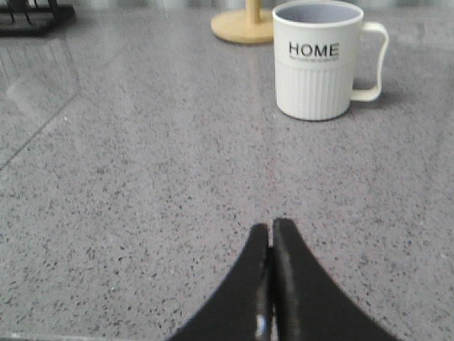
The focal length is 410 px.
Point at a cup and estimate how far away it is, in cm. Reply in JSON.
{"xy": [317, 33], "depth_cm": 35.8}
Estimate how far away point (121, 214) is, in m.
0.301
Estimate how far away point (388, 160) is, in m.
0.353
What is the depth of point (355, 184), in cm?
32.7
